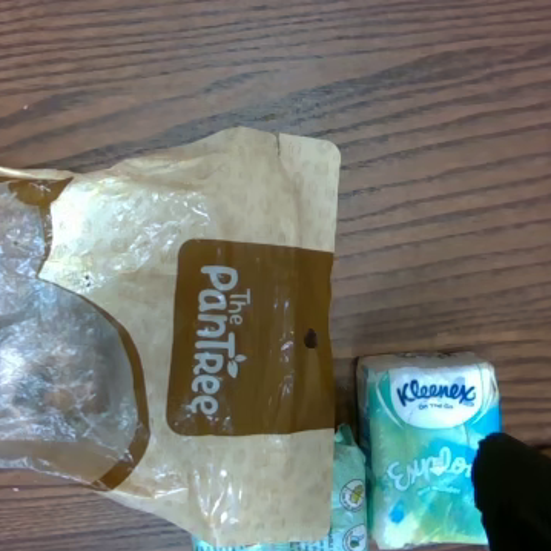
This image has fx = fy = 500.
Depth-wise, along the approach, the Kleenex pack at (427, 393) lies in front of the fingers by 8 centimetres.
The distance from the camera to the thin green packet at (349, 522) is 20 centimetres.
Pointing the fingers straight at the thin green packet at (349, 522) calls for a shift of 4 centimetres to the right and 10 centimetres down.
Lining my fingers up with the Kleenex pack at (427, 393) takes a sideways move of 7 centimetres to the right.
